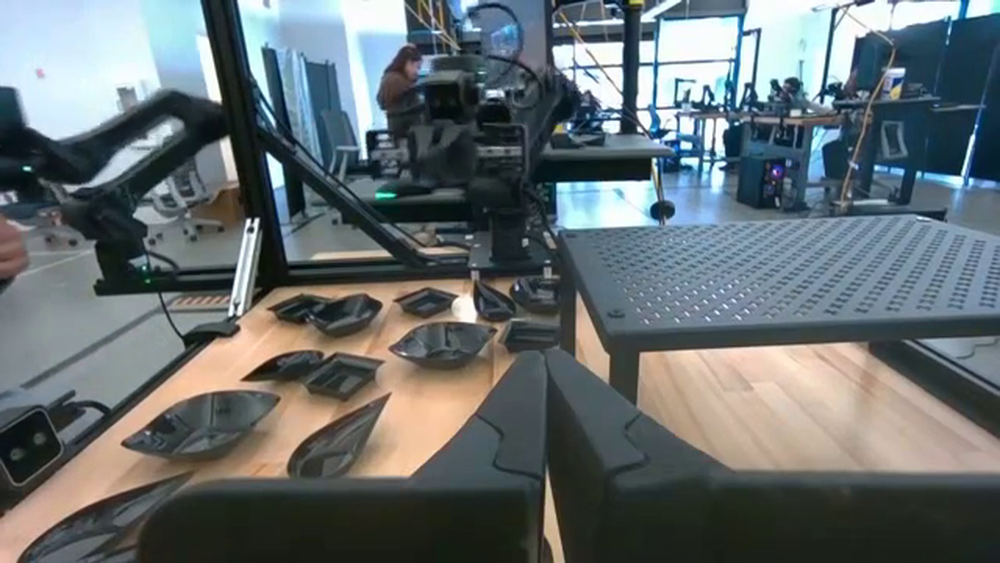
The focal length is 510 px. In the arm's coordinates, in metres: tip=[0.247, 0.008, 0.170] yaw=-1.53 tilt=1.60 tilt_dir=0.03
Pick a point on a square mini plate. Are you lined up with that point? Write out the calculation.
Square mini plate: pixel (346, 372)
Spot straight below the gripper: below the picture
Offset right in the picture: about -0.161 m
Offset up in the picture: about 0.339 m
Picture right, in the arm's axes = (cos(yaw), sin(yaw)) = (cos(-1.53), sin(-1.53)) = (0.041, -0.999)
Picture up, in the arm's axes = (-sin(yaw), cos(yaw)) = (0.999, 0.041)
Move = offset right * picture right + offset up * picture up = -0.161 * (0.041, -0.999) + 0.339 * (0.999, 0.041) = (0.332, 0.175) m
Target = tip + move = (0.247, 0.008) + (0.332, 0.175) = (0.579, 0.183) m
Distance to move = sqrt(0.332^2 + 0.175^2) = 0.375 m
Lined up (within 0.02 m)? 0.375 >= 0.02, so no
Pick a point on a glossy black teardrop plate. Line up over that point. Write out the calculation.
Glossy black teardrop plate: pixel (324, 455)
Spot straight below the gripper: below the picture
Offset right in the picture: about -0.142 m
Offset up in the picture: about 0.210 m
Picture right, in the arm's axes = (cos(yaw), sin(yaw)) = (cos(-1.53), sin(-1.53)) = (0.041, -0.999)
Picture up, in the arm's axes = (-sin(yaw), cos(yaw)) = (0.999, 0.041)
Move = offset right * picture right + offset up * picture up = -0.142 * (0.041, -0.999) + 0.210 * (0.999, 0.041) = (0.204, 0.150) m
Target = tip + move = (0.247, 0.008) + (0.204, 0.150) = (0.451, 0.158) m
Distance to move = sqrt(0.204^2 + 0.150^2) = 0.253 m
Lined up already (within 0.02 m)? 0.253 >= 0.02, so no
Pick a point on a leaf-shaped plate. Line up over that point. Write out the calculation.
Leaf-shaped plate: pixel (199, 429)
Spot straight below the gripper: below the picture
Offset right in the picture: about -0.249 m
Offset up in the picture: about 0.239 m
Picture right, in the arm's axes = (cos(yaw), sin(yaw)) = (cos(-1.53), sin(-1.53)) = (0.041, -0.999)
Picture up, in the arm's axes = (-sin(yaw), cos(yaw)) = (0.999, 0.041)
Move = offset right * picture right + offset up * picture up = -0.249 * (0.041, -0.999) + 0.239 * (0.999, 0.041) = (0.229, 0.259) m
Target = tip + move = (0.247, 0.008) + (0.229, 0.259) = (0.476, 0.267) m
Distance to move = sqrt(0.229^2 + 0.259^2) = 0.346 m
Lined up already (within 0.02 m)? 0.346 >= 0.02, so no
